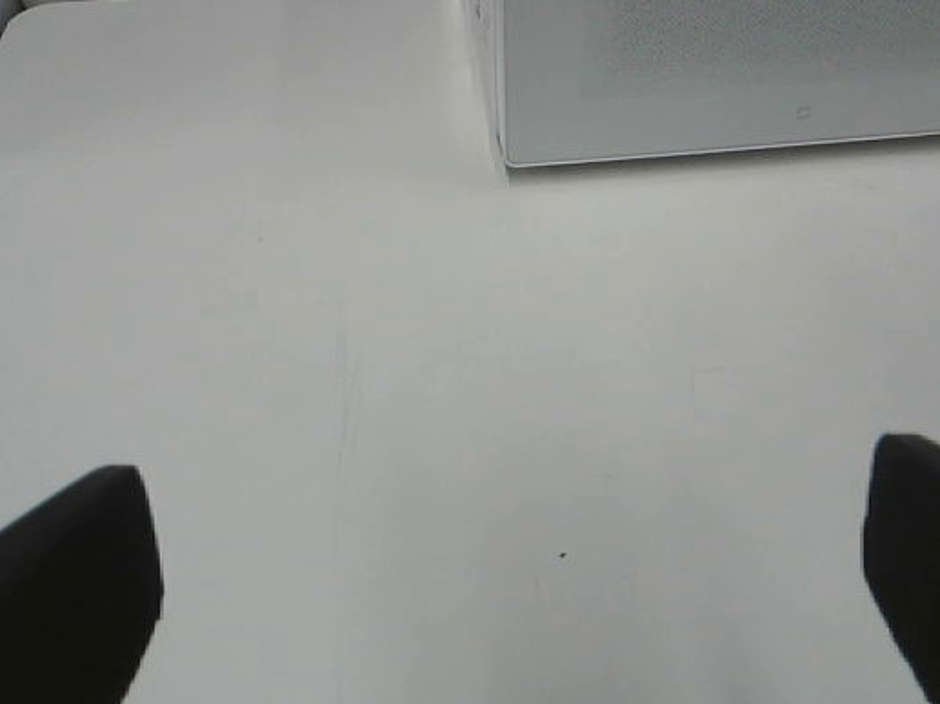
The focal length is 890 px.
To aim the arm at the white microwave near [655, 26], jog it 7.8 centimetres right and 3.7 centimetres up.
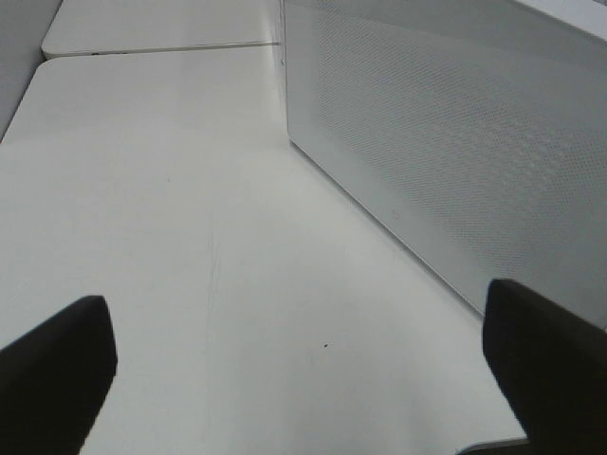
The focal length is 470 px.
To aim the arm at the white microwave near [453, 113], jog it 10.6 centimetres right and 1.9 centimetres up.
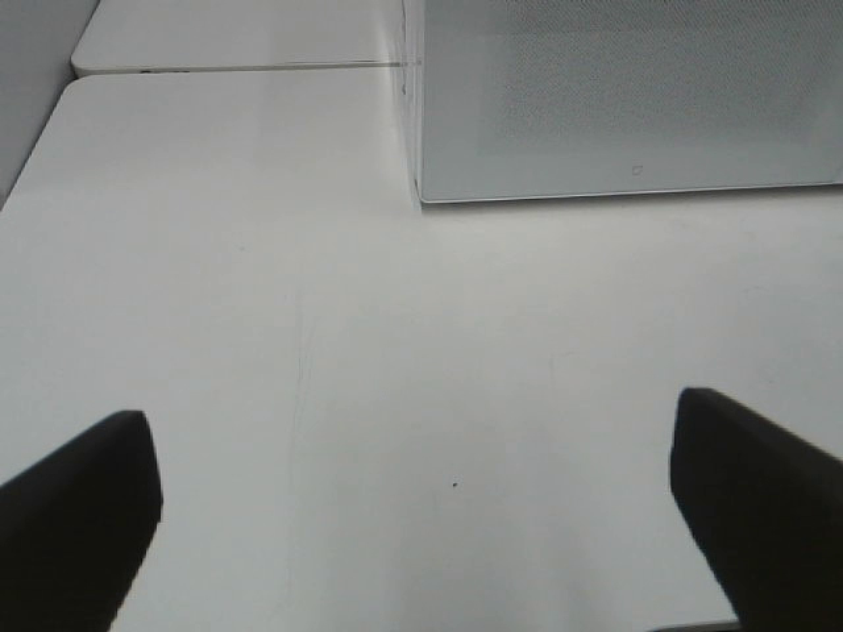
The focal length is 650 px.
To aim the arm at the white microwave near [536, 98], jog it 9.0 centimetres right and 3.3 centimetres up.
